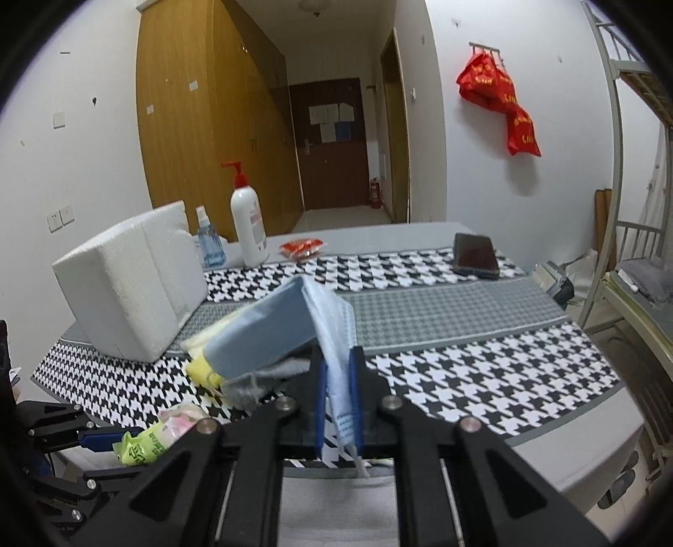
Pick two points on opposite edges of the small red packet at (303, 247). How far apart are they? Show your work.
True size ≈ 7.9 cm
Edges: (283, 254), (323, 242)
Size in pixels = √((323 − 283)² + (254 − 242)²) = 42 px
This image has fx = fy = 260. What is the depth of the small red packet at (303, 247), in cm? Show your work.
Distance = focal length × true size ÷ size in pixels = 260 × 7.9 ÷ 42 = 48.9 cm
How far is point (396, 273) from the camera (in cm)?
38.6
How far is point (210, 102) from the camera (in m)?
1.088
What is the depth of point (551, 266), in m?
1.255
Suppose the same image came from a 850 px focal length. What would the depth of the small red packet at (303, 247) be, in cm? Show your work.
Distance = focal length × true size ÷ size in pixels = 850 × 7.9 ÷ 42 = 159.9 cm
